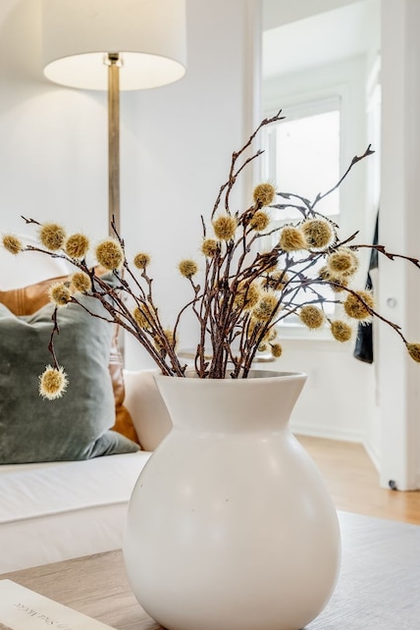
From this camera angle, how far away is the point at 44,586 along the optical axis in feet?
3.27

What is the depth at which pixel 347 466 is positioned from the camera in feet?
14.6

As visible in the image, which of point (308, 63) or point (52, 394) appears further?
point (308, 63)

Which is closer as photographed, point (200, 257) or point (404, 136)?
point (200, 257)

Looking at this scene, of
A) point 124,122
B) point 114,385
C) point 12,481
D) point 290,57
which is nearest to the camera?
point 12,481

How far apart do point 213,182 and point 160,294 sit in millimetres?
493

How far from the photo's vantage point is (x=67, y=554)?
4.96 feet

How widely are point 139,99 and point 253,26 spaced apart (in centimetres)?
62

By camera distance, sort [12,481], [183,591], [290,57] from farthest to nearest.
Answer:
[290,57] → [12,481] → [183,591]

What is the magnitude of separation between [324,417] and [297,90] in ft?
7.17

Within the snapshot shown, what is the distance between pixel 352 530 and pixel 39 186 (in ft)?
5.45

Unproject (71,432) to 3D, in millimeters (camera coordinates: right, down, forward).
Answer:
(-297, 251, 1790)

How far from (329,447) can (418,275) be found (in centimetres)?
152

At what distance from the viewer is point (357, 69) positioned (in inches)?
212

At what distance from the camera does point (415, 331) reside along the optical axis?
3859 millimetres

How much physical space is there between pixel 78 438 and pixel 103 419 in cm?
8

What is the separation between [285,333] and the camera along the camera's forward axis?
18.8 feet

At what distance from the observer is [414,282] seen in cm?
390

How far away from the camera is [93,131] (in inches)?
108

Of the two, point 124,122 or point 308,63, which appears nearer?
point 124,122

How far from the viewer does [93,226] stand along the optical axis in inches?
107

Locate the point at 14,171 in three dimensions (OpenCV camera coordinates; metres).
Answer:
(-0.59, -0.43, 2.53)

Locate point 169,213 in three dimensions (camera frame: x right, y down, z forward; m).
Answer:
(-0.14, -0.36, 2.98)
